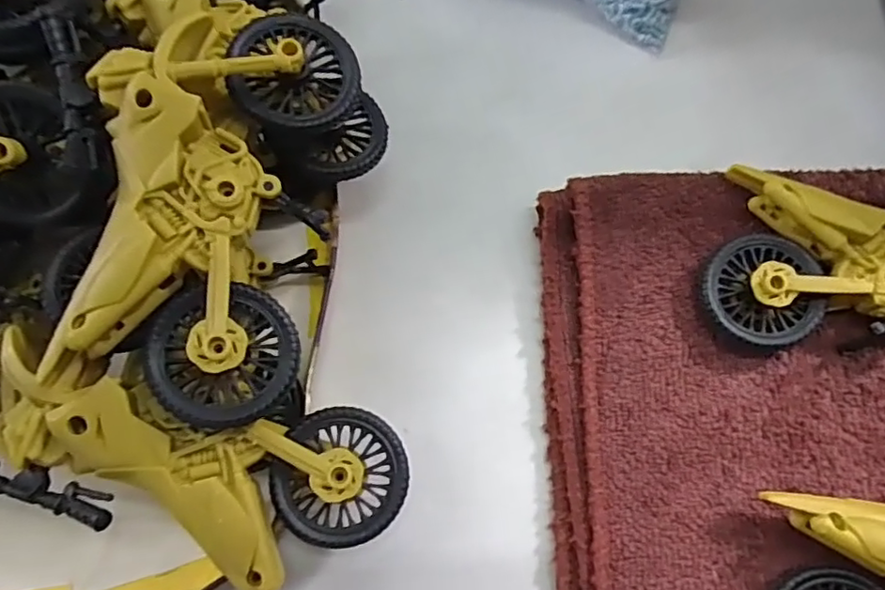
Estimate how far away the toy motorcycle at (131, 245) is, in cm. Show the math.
Edge pixels: (282, 13), (221, 369)
Real size ≈ 10.1 cm
Size in the image = √((282 - 221)² + (369 - 13)²) = 361 px
Focal length ≈ 600 px
Distance from the camera = focal length × real size / size in the image = 600 × 10.1 / 361 = 16.8 cm
